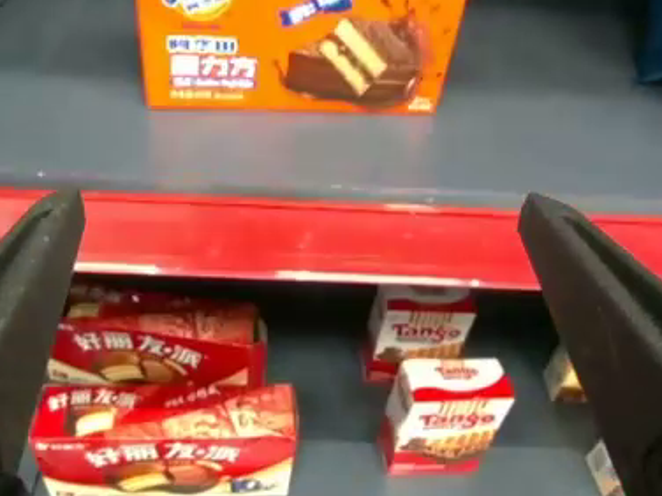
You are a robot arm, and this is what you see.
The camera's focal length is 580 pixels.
Work out how far the point at (43, 9) is from the camera's viewpoint. No need to be exact. -> I'd say 420 mm.
Work out how far the point at (485, 231) is from the camera's viewpoint. No need to be exact. -> I'd say 301 mm.
Work out how far the point at (43, 171) is from the camera's viewpoint. No need to be exact. -> I'd say 271 mm.
Work out how far the point at (115, 173) is from the camera's viewpoint. No need to be exact. -> I'd say 275 mm.
Work out how far the point at (81, 83) is from the camera's viewpoint. No need to be exact. -> I'd say 341 mm.
Work out how far the point at (400, 190) is from the camera's viewpoint. No need to be exact. -> I'd say 291 mm.
